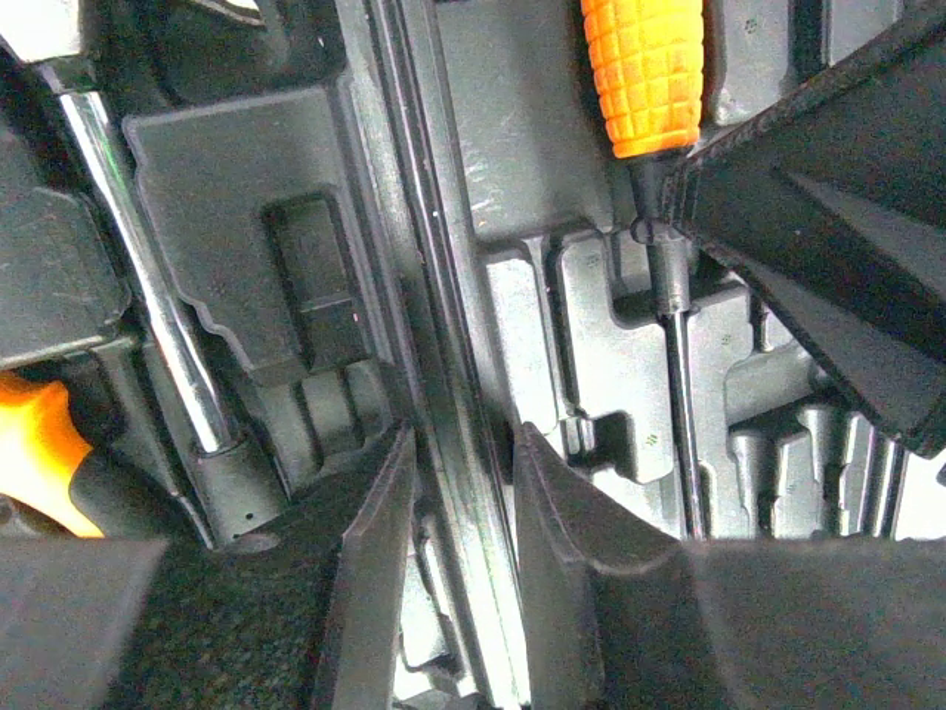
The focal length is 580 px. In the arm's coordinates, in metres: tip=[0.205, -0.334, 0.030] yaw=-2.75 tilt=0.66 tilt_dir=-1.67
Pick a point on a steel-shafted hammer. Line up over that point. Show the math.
Steel-shafted hammer: at (148, 296)
Going straight down, the gripper lands at: (462, 435)
Gap right in the picture: about -0.067 m
Gap up in the picture: about 0.040 m
Picture right, in the arm's axes = (cos(yaw), sin(yaw)) = (cos(-2.75), sin(-2.75)) = (-0.924, -0.382)
Picture up, in the arm's axes = (-sin(yaw), cos(yaw)) = (0.382, -0.924)
Move = gap right * picture right + gap up * picture up = -0.067 * (-0.924, -0.382) + 0.040 * (0.382, -0.924) = (0.077, -0.011) m
Target = tip + move = (0.205, -0.334) + (0.077, -0.011) = (0.282, -0.345) m
Distance to move = sqrt(0.077^2 + (-0.011)^2) = 0.078 m
Already lined up (within 0.02 m)? 0.078 >= 0.02, so no
